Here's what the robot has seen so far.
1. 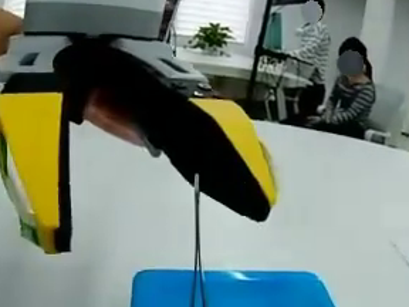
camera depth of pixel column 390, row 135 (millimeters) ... 1899
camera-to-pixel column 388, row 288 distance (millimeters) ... 241
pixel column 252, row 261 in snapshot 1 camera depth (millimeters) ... 257
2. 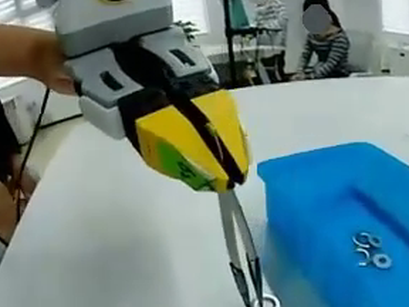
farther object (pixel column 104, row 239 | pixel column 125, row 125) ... pixel column 104, row 239
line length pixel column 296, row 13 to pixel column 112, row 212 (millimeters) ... 4801
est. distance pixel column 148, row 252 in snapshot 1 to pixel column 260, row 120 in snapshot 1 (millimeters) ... 2155
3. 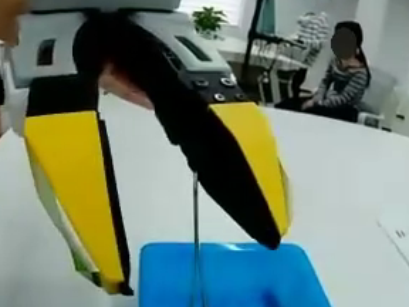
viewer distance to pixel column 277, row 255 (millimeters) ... 209
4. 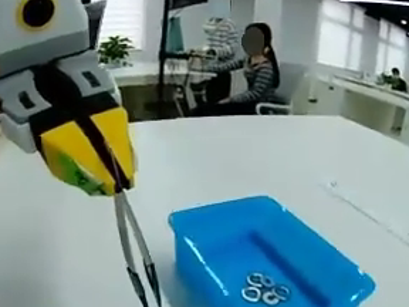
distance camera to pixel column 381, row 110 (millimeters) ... 3088
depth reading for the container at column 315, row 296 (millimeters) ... 243
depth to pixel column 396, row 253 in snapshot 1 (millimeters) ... 297
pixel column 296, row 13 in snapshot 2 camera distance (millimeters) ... 4227
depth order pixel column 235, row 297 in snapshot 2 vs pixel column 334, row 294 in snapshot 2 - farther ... pixel column 235, row 297 in snapshot 2
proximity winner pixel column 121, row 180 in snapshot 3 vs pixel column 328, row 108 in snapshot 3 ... pixel column 121, row 180 in snapshot 3
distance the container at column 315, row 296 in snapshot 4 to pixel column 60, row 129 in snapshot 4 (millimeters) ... 251
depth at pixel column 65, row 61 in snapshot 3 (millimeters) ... 96
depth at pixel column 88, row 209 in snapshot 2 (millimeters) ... 313
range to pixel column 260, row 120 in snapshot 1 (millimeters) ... 2320
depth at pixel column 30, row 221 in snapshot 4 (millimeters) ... 339
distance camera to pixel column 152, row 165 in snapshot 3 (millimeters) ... 398
